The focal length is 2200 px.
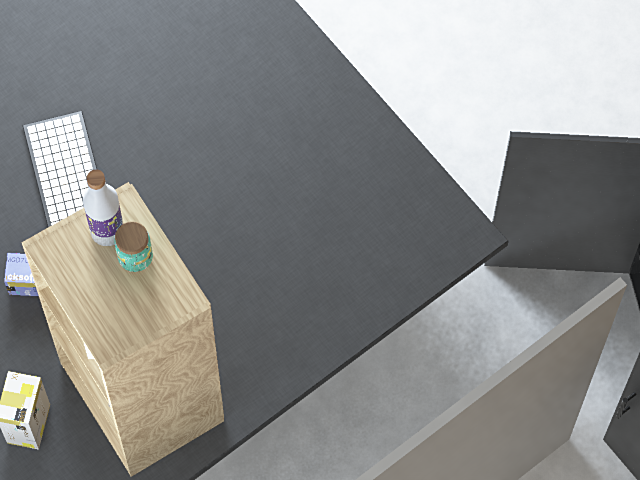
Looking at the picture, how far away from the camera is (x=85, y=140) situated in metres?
4.638

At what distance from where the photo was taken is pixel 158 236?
3864 millimetres

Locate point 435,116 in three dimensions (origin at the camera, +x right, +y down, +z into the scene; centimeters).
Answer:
(28.5, -30.5, 542.0)

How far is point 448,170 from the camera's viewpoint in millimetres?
5365

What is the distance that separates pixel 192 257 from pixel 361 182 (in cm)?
39.1

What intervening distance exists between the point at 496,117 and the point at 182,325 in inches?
71.02

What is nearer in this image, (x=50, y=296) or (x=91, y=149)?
(x=50, y=296)

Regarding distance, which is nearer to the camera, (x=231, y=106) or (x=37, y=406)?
(x=37, y=406)

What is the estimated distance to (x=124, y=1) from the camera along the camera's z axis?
4779mm

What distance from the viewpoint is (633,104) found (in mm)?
5435

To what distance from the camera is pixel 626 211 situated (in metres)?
4.916

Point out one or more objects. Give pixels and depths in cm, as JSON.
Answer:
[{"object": "jar", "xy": [133, 246], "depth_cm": 375.5}, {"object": "keyboard", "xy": [60, 163], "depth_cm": 461.4}]

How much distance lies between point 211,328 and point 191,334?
0.049 metres

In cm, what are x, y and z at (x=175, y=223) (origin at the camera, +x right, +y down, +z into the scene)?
(-30.2, -3.4, 458.2)

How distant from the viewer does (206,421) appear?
14.288 feet

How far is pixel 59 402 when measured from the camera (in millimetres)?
4434

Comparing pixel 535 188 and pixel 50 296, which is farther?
pixel 535 188

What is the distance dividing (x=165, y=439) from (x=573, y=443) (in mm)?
1204
